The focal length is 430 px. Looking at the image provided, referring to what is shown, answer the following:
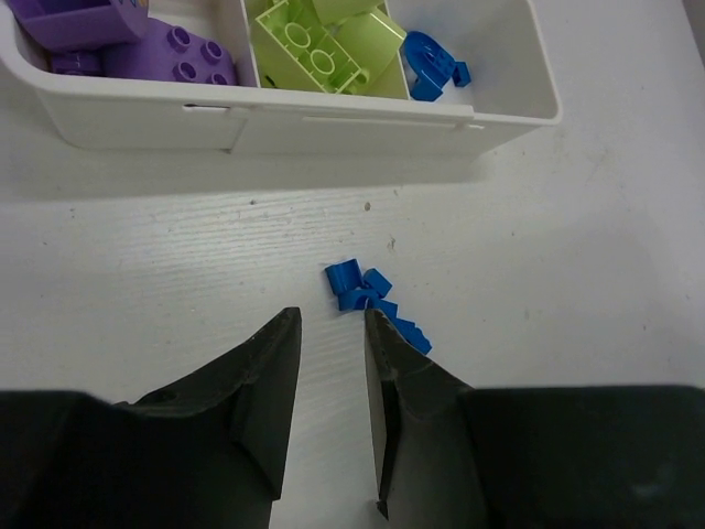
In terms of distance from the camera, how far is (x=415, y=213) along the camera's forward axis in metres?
0.277

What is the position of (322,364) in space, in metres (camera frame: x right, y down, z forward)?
(-0.017, 0.049, 0.227)

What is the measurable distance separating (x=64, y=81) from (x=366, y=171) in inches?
6.41

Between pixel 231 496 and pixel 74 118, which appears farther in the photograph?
pixel 74 118

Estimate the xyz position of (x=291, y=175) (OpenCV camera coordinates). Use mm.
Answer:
(-35, -53, 239)

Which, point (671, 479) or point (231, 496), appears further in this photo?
point (231, 496)

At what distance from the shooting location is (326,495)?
21.4 centimetres

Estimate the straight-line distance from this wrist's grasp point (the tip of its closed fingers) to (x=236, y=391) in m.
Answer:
0.073

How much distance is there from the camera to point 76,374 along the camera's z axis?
175 millimetres

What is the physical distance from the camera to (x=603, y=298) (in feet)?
1.165

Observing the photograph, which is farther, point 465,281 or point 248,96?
point 465,281

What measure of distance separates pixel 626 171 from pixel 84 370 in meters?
0.464

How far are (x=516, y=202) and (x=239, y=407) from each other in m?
0.298

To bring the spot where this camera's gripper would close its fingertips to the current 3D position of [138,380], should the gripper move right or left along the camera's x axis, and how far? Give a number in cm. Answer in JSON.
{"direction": "left", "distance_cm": 8.8}

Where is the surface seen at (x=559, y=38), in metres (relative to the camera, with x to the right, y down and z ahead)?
(0.192, -0.220, 0.402)

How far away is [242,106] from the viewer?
0.171 meters

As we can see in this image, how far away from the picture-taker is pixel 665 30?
524 mm

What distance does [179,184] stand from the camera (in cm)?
20.9

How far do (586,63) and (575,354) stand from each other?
0.288 metres

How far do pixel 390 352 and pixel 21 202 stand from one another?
0.172 m

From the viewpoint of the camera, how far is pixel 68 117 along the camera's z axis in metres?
0.159

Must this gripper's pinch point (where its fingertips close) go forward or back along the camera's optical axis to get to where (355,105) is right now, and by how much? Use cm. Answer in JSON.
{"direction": "forward", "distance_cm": 4.0}

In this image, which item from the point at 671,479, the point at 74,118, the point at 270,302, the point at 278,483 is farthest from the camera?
the point at 270,302

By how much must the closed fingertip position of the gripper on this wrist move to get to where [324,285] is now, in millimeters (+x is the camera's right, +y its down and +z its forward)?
(-11, -8, 87)

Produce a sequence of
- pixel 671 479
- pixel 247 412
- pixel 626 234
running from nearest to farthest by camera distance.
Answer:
1. pixel 671 479
2. pixel 247 412
3. pixel 626 234

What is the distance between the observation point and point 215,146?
0.211 metres

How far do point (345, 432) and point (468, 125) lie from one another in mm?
180
